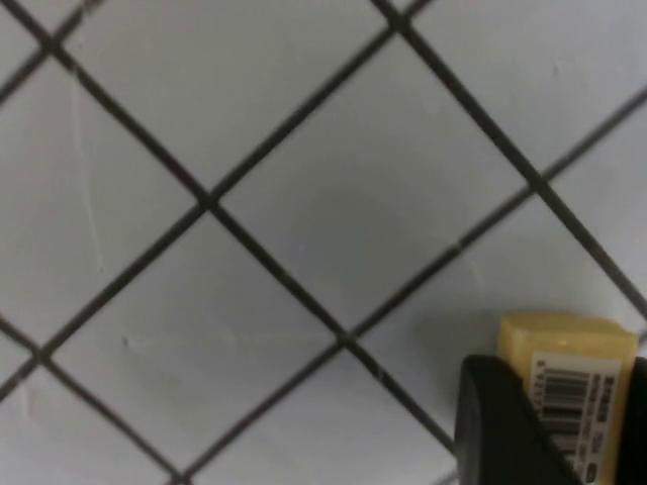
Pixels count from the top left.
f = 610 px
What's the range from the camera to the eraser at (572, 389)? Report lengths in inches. 4.4
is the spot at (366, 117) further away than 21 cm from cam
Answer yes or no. no
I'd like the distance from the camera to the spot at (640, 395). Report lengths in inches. 4.0
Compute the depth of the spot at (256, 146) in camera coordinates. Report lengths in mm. 131
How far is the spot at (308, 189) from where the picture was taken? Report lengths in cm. 13.4
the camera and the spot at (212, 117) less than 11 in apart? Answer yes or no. yes
